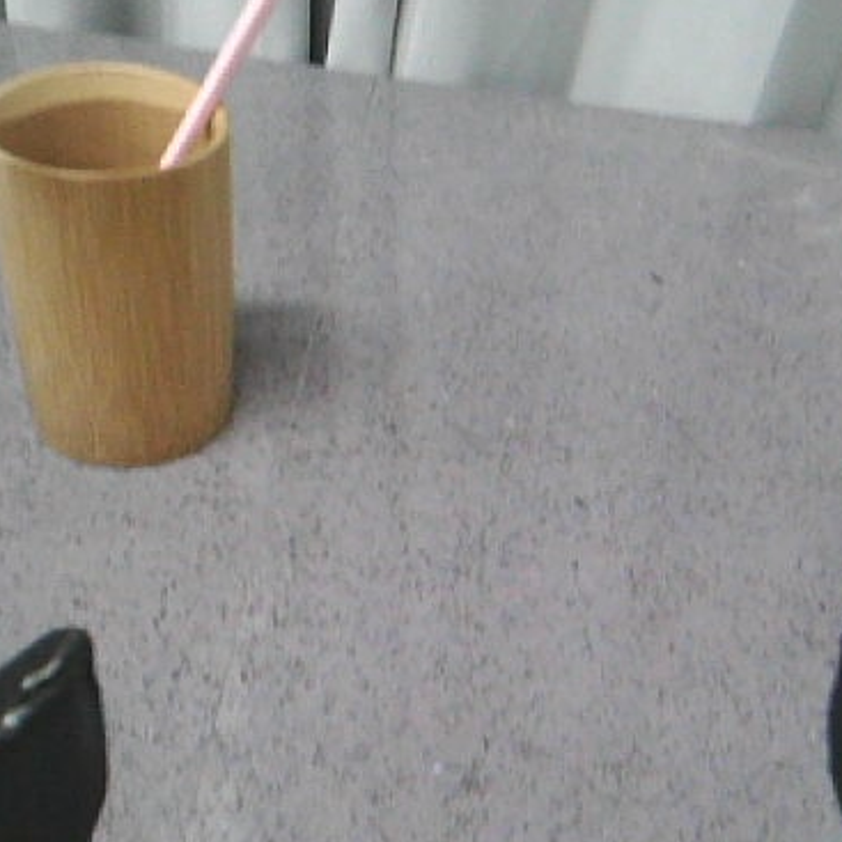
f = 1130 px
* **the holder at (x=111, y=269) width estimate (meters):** 0.076
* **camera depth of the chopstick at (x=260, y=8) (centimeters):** 38.4
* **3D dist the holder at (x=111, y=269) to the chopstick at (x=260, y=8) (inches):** 4.0
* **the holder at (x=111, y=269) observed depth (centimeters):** 37.4
